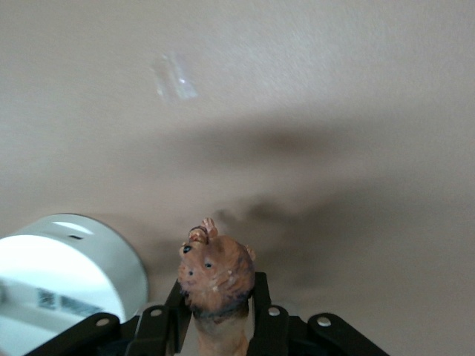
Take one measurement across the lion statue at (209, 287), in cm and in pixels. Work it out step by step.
Real size: about 3.3 cm
Edge pixels: (180, 287), (253, 287)
Size in the image = 253 - 180 = 73 px
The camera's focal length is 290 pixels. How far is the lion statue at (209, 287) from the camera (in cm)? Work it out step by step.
Distance = focal length * real size / size in the image = 290 * 3.3 / 73 = 13.1 cm
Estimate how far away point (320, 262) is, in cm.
20.2
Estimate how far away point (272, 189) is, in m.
0.192
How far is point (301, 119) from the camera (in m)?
0.178
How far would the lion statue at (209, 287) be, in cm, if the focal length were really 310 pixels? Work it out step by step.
Distance = focal length * real size / size in the image = 310 * 3.3 / 73 = 14.0 cm
